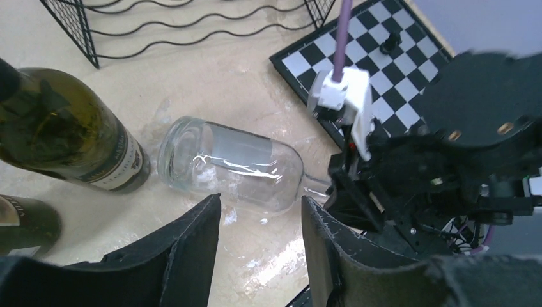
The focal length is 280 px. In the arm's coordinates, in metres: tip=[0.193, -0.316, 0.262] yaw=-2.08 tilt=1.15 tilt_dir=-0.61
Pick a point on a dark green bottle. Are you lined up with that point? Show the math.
Dark green bottle: pixel (30, 225)
Going straight down, the gripper lands at: (230, 224)
Offset right in the picture ≈ -0.205 m
Offset up in the picture ≈ -0.007 m
Picture right, in the arm's axes = (cos(yaw), sin(yaw)) = (cos(-2.08), sin(-2.08)) = (-0.487, -0.873)
Picture up, in the arm's axes = (-sin(yaw), cos(yaw)) = (0.873, -0.487)
Move = offset right × picture right + offset up × picture up = -0.205 × (-0.487, -0.873) + (-0.007) × (0.873, -0.487) = (0.094, 0.182) m
Target = tip + move = (0.193, -0.316) + (0.094, 0.182) = (0.287, -0.134) m
Length of the move = √(0.094² + 0.182²) = 0.205 m
Lined up (within 0.02 m)? 0.205 ≥ 0.02, so no
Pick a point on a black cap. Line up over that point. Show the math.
Black cap: pixel (14, 79)
Going straight down, the gripper lands at: (230, 224)
Offset right in the picture ≈ -0.134 m
Offset up in the picture ≈ 0.062 m
Picture right, in the arm's axes = (cos(yaw), sin(yaw)) = (cos(-2.08), sin(-2.08)) = (-0.487, -0.873)
Picture up, in the arm's axes = (-sin(yaw), cos(yaw)) = (0.873, -0.487)
Move = offset right × picture right + offset up × picture up = -0.134 × (-0.487, -0.873) + 0.062 × (0.873, -0.487) = (0.119, 0.087) m
Target = tip + move = (0.193, -0.316) + (0.119, 0.087) = (0.312, -0.229) m
Length of the move = √(0.119² + 0.087²) = 0.147 m
Lined up already (within 0.02 m)? 0.147 ≥ 0.02, so no
